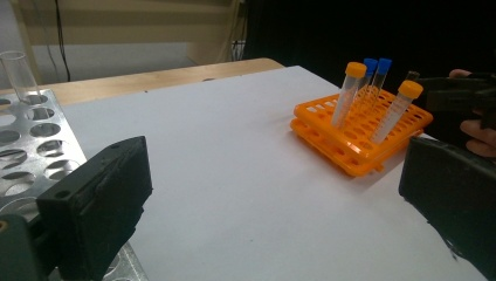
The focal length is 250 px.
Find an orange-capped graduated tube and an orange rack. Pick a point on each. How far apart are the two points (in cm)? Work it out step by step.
Orange-capped graduated tube: at (356, 67), depth ≈ 28.3 cm
Orange rack: at (345, 144), depth ≈ 30.8 cm
Difference in the image plane ≈ 8.7 cm
Depth difference = 30.8 - 28.3 = 2.5 cm
Distance = √(difference in the image plane² + depth difference²) = √(8.7² + 2.5²) = 9.1 cm
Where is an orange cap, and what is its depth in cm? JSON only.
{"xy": [411, 89], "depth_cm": 26.5}
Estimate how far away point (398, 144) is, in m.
0.348
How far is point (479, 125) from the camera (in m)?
0.306
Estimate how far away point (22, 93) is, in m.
0.201
